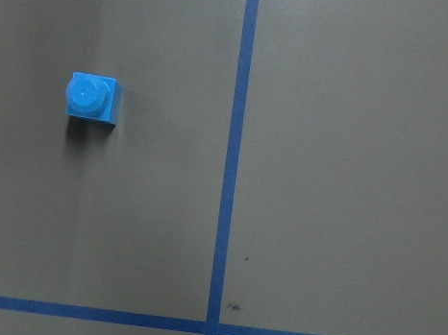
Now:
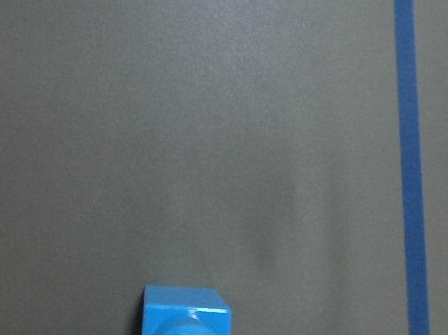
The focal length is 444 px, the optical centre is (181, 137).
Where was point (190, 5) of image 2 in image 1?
out of view
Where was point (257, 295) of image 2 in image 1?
[145, 92]
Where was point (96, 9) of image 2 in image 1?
out of view
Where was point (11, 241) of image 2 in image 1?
[14, 49]
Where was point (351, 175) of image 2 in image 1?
[210, 32]
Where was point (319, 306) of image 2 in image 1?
[180, 103]
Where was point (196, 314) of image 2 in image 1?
[97, 79]
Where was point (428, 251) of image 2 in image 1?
[249, 80]
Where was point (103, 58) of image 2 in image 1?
out of view
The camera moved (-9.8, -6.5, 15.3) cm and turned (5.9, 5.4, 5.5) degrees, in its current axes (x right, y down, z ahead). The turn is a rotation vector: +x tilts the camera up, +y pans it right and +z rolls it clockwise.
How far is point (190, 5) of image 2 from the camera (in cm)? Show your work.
Match in image 1: out of view, so can't triangulate
Depth: about 21.5 cm
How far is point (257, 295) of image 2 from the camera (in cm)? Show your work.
Match in image 1: (145, 92)
Lens distortion: small
With the camera's turn undone = (145, 92) rotated by (-5.9, -5.4, -5.5) degrees = (101, 143)
Shift in x = 101 - 257 = -156 px
Pixels from centre = 101 - 181 = -80 px
Depth = (focal length * move right - pixels from centre * move ahead) / shift = (444 * (-9.8) - (-80) * 15.3) / (-156) = (-4351.2 - (-1224)) / (-156) = -3127.2 / (-156) = 20.0 cm
